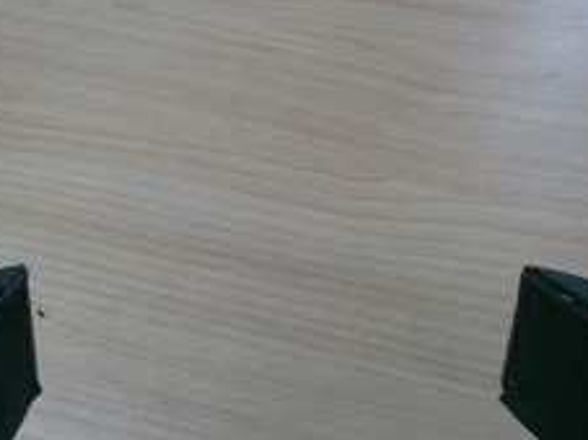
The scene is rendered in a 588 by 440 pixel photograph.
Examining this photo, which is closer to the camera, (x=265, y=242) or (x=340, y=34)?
(x=265, y=242)

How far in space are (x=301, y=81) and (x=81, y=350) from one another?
15.2 cm

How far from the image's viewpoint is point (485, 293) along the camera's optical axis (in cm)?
18.0

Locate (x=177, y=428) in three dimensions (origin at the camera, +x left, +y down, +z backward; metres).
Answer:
(0.030, 0.053, -0.139)

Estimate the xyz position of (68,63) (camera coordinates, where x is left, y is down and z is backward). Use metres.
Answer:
(0.101, -0.070, -0.246)

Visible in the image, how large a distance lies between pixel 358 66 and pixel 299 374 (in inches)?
6.19

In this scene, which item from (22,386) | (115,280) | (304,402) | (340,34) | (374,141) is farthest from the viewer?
(340,34)

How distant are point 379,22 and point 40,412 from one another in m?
0.24

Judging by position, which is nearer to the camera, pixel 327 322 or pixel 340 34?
pixel 327 322

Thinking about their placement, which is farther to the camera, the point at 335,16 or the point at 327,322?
the point at 335,16

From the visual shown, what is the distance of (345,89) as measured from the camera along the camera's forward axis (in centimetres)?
24.8

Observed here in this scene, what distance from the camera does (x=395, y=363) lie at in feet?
0.52

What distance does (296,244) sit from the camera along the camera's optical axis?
18.5 cm

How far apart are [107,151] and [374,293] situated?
4.38 inches

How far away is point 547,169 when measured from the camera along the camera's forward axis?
223mm

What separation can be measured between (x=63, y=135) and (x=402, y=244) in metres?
0.13

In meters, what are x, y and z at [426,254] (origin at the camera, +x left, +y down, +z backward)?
(-0.042, 0.012, -0.188)

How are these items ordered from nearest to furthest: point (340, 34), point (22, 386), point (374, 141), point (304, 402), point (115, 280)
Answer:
point (22, 386) < point (304, 402) < point (115, 280) < point (374, 141) < point (340, 34)

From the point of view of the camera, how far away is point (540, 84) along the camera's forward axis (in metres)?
0.26

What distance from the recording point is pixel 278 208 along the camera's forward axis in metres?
0.20

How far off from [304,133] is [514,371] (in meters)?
0.15

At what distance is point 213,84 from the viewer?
244 millimetres

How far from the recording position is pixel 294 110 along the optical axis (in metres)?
0.23
